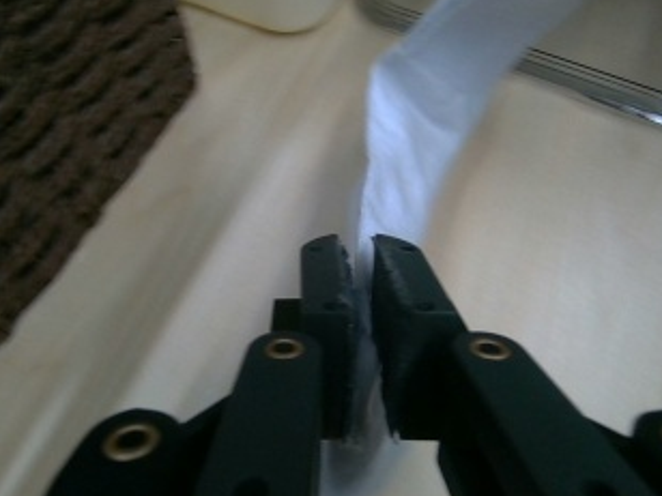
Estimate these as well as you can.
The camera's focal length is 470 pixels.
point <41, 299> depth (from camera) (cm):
16.7
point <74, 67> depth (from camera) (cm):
14.6
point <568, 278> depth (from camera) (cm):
17.8
